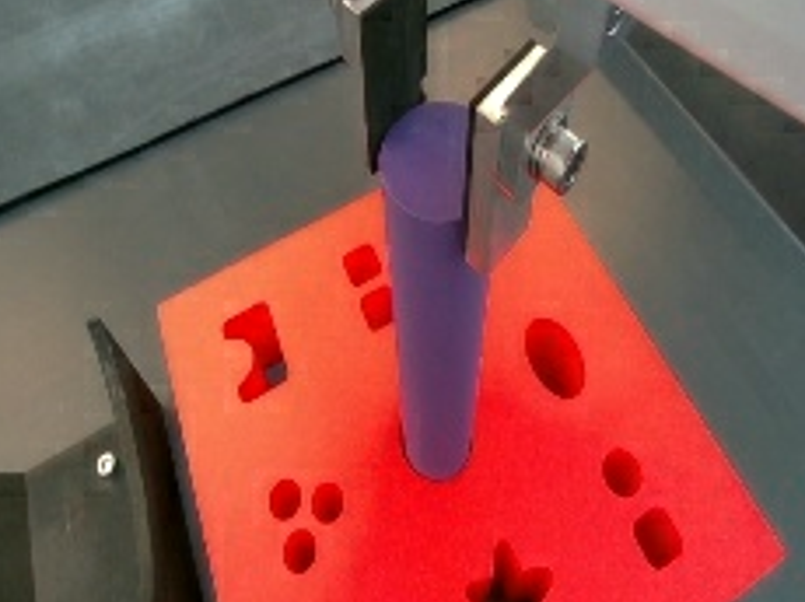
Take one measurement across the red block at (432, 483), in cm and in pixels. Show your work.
True size ≈ 22.4 cm
Opposite edges: (218, 599), (658, 362)
Size in the image = sqrt((658 - 218)^2 + (599 - 362)^2) = 500 px
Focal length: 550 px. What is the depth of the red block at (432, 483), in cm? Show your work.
Depth = focal length * true size / size in the image = 550 * 22.4 / 500 = 24.6 cm
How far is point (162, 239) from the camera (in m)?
0.376
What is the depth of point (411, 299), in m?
0.161
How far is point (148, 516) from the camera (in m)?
0.243
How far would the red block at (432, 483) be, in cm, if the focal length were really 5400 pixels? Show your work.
Depth = focal length * true size / size in the image = 5400 * 22.4 / 500 = 241.9 cm
